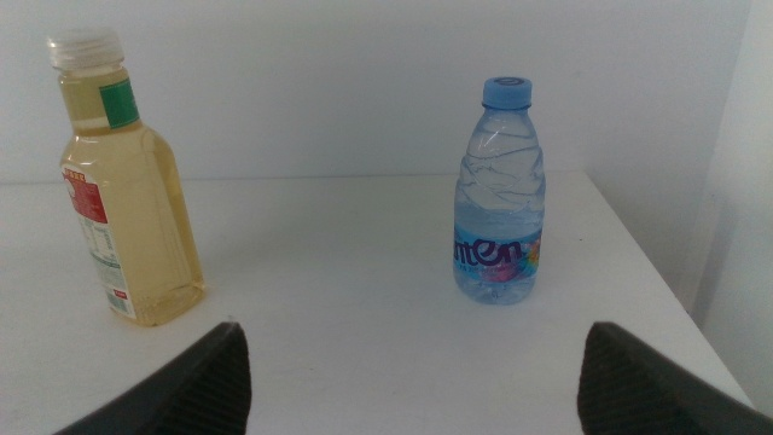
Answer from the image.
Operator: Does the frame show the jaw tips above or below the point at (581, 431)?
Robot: Above.
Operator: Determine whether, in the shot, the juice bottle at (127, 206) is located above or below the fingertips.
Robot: Above.
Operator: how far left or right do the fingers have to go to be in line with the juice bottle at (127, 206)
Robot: 17.7 cm to the left.
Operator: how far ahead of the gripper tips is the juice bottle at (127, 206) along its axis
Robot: 23.7 cm.
